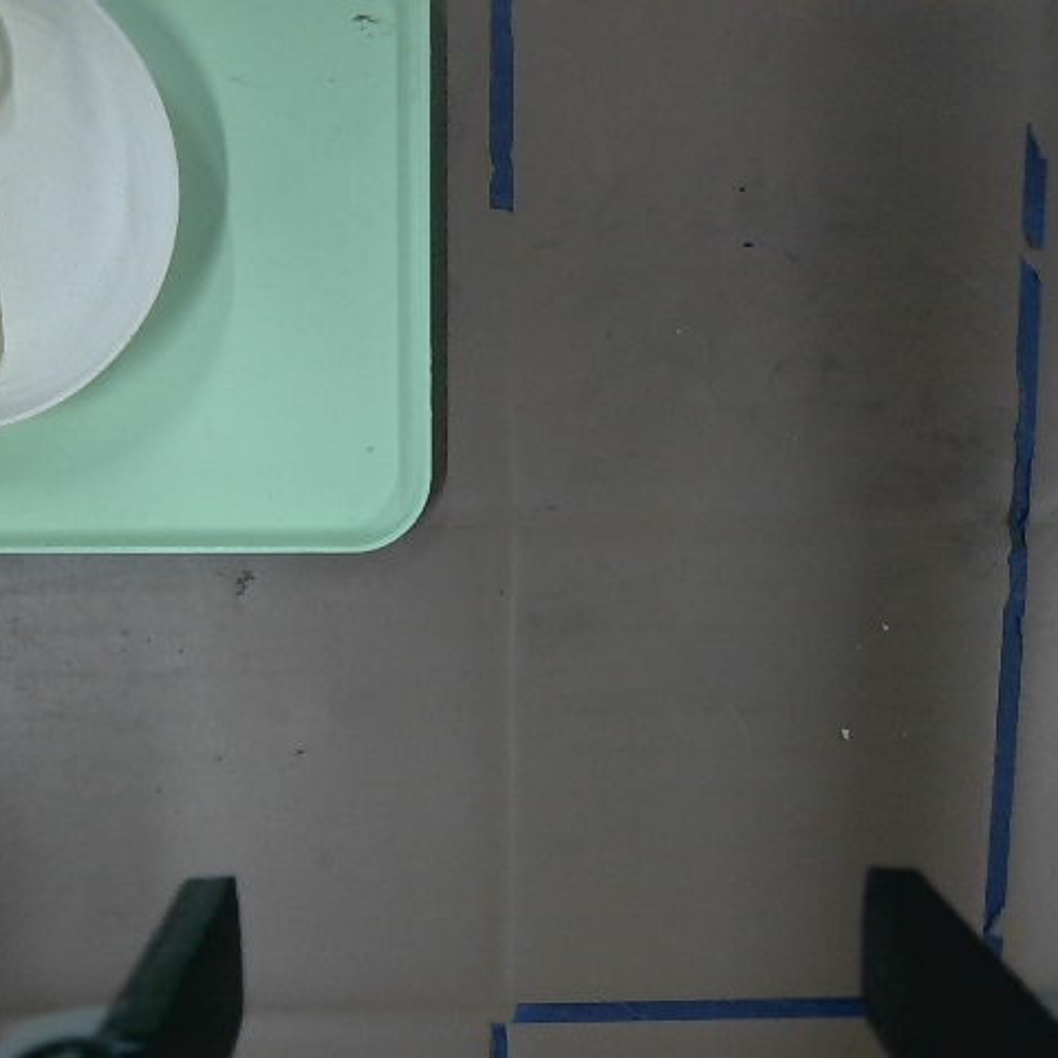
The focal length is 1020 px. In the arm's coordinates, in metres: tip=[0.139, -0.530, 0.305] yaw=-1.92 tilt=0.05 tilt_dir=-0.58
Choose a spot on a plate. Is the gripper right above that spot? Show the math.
Plate: at (80, 153)
Going straight down, the gripper lands at: (492, 629)
Gap right in the picture ≈ -0.173 m
Gap up in the picture ≈ 0.209 m
Picture right, in the arm's axes = (cos(yaw), sin(yaw)) = (cos(-1.92), sin(-1.92)) = (-0.342, -0.940)
Picture up, in the arm's axes = (-sin(yaw), cos(yaw)) = (0.940, -0.342)
Move = gap right × picture right + gap up × picture up = -0.173 × (-0.342, -0.940) + 0.209 × (0.940, -0.342) = (0.256, 0.091) m
Goal = tip + move = (0.139, -0.530) + (0.256, 0.091) = (0.395, -0.439) m
Distance to move = √(0.256² + 0.091²) = 0.272 m
Lined up (within 0.02 m)? 0.272 ≥ 0.02, so no
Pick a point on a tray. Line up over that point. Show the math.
Tray: at (261, 419)
Going straight down, the gripper lands at: (492, 629)
Gap right in the picture ≈ -0.100 m
Gap up in the picture ≈ 0.096 m
Picture right, in the arm's axes = (cos(yaw), sin(yaw)) = (cos(-1.92), sin(-1.92)) = (-0.342, -0.940)
Picture up, in the arm's axes = (-sin(yaw), cos(yaw)) = (0.940, -0.342)
Move = gap right × picture right + gap up × picture up = -0.100 × (-0.342, -0.940) + 0.096 × (0.940, -0.342) = (0.124, 0.061) m
Goal = tip + move = (0.139, -0.530) + (0.124, 0.061) = (0.263, -0.469) m
Distance to move = √(0.124² + 0.061²) = 0.138 m
Lined up before moving (within 0.02 m)? 0.138 ≥ 0.02, so no
